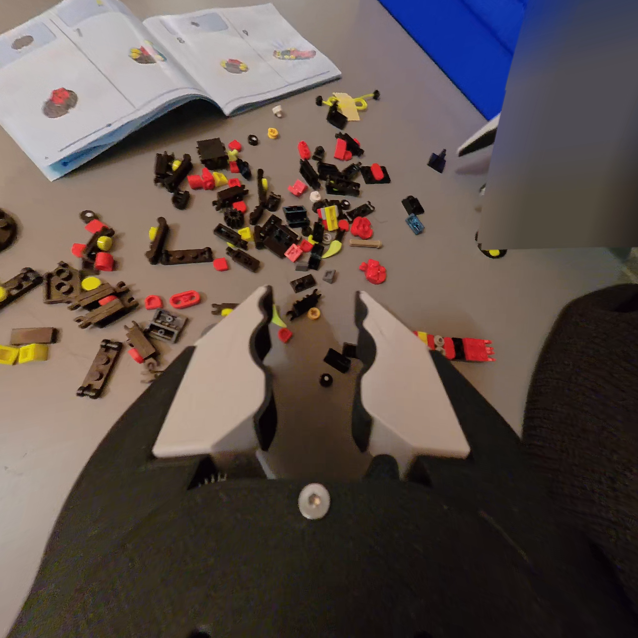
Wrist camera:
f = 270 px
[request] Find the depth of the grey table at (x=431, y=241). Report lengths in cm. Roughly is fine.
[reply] That's 23 cm.
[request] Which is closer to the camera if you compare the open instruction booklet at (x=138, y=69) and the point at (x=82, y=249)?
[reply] Pretty sure it's the point at (x=82, y=249).
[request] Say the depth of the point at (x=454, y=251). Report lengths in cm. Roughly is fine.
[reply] The point at (x=454, y=251) sits about 23 cm away.
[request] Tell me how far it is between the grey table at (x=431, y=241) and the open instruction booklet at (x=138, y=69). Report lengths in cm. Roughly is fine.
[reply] About 24 cm, straight-line.
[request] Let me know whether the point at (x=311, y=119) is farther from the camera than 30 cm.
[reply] no
